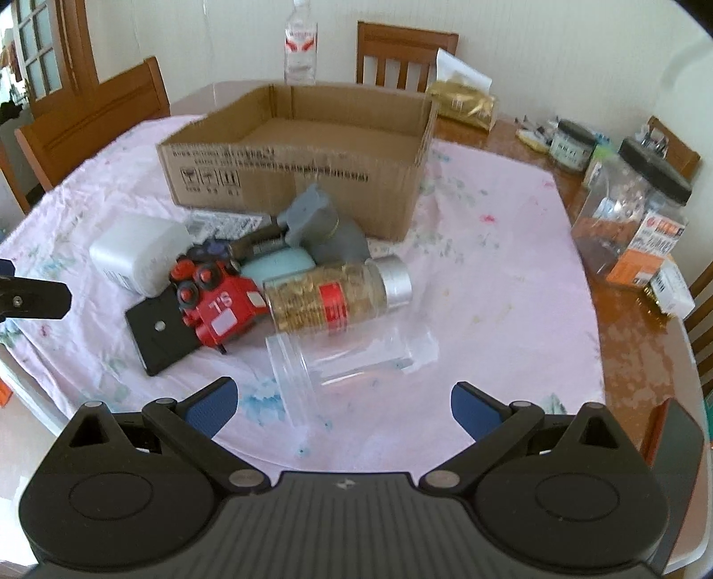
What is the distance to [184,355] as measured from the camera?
0.687ft

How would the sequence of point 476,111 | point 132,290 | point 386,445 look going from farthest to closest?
point 476,111 → point 132,290 → point 386,445

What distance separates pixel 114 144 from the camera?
1.500ft

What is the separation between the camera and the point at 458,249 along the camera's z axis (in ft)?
0.940

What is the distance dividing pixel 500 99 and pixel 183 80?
1.521m

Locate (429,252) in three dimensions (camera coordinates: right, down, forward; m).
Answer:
(0.074, -0.047, 0.282)

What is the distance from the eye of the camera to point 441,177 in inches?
14.47

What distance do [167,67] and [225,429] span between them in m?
1.889

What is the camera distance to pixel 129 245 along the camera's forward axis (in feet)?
0.707

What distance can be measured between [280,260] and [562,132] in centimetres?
49.8

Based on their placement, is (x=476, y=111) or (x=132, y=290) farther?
(x=476, y=111)

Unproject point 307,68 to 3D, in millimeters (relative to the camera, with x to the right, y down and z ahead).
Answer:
(-73, -453, 512)

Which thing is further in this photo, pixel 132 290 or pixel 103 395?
pixel 132 290

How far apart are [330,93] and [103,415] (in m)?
0.475

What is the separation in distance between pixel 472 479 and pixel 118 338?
0.260 m

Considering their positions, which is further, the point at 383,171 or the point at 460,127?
the point at 460,127

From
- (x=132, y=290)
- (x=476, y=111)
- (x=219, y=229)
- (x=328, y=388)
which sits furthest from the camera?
(x=476, y=111)

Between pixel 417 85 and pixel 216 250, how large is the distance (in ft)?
4.094

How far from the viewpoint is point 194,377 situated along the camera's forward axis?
0.662ft

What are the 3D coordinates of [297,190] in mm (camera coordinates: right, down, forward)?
(-41, -97, 267)

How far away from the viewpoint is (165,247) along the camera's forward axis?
226 millimetres

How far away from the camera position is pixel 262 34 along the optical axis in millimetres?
1053

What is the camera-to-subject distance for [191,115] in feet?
1.736
